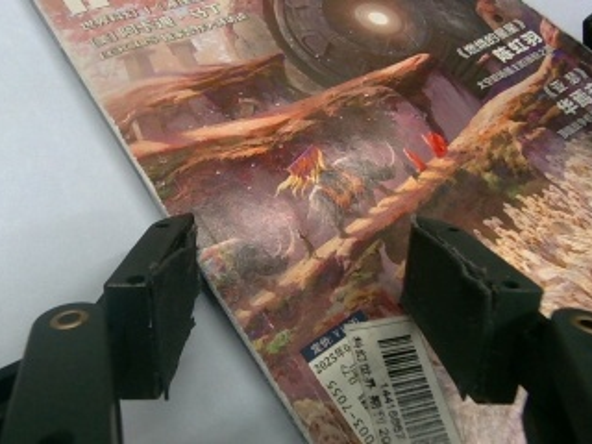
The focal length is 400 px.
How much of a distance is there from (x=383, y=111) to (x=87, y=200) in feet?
0.336

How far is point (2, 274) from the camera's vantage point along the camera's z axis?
9.7 centimetres

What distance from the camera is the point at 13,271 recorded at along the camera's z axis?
0.098m

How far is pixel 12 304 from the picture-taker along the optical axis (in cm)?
9.4

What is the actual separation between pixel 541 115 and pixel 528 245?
7.1cm

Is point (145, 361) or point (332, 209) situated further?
point (332, 209)

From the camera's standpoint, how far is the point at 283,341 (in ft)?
0.324

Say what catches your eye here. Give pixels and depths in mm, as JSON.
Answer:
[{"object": "barcode sticker", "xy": [409, 380], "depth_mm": 87}]

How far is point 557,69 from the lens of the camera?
6.77 inches

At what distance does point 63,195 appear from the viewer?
112 mm

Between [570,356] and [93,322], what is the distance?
0.232ft

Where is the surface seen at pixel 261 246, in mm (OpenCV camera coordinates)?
(-8, 6, 97)

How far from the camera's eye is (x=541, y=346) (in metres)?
0.066

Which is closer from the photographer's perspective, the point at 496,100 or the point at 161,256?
the point at 161,256

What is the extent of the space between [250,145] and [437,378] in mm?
76

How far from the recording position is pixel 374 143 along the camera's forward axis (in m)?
0.130

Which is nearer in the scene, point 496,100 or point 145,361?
point 145,361

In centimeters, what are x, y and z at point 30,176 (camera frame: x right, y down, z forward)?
(-7.9, -1.3, 11.3)
